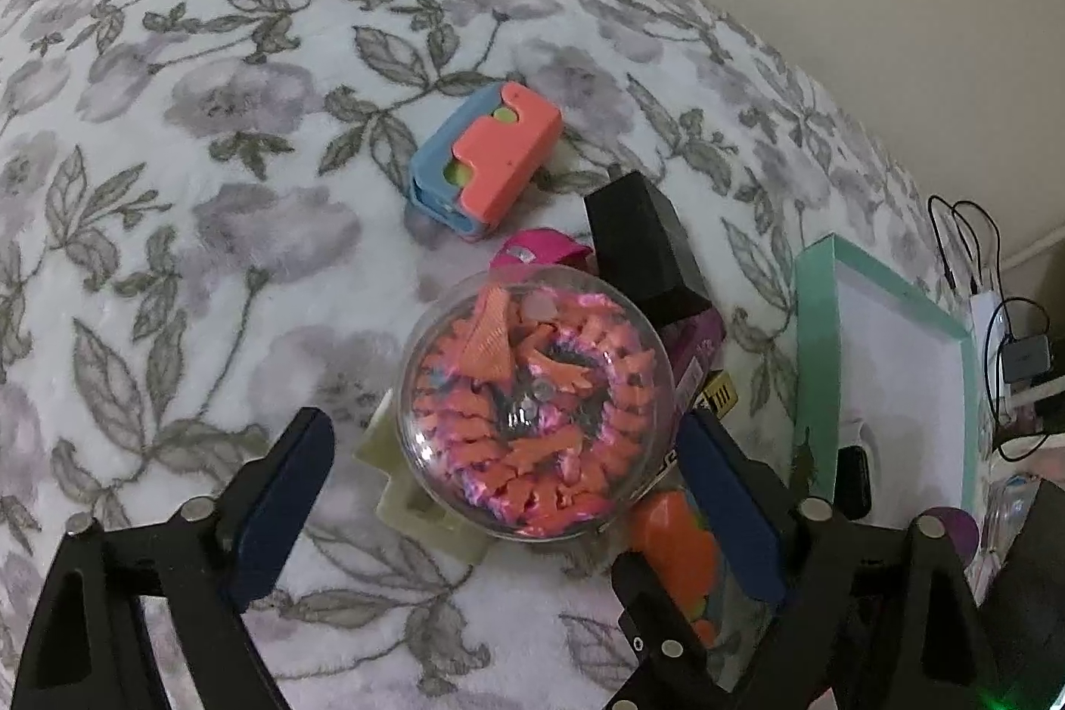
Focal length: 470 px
[request] What's the actual width across the orange-and-blue plastic toy block?
A) 41 mm
B) 21 mm
[reply] A
[request] What's the z-distance of the orange-and-blue plastic toy block from the camera?
A) 172 mm
B) 98 mm
[reply] A
[request] Find the distance between the orange-and-blue plastic toy block at pixel (476, 164) and the floral blanket at pixel (165, 116).
A) 276 mm
B) 507 mm
C) 151 mm
D) 931 mm
[reply] C
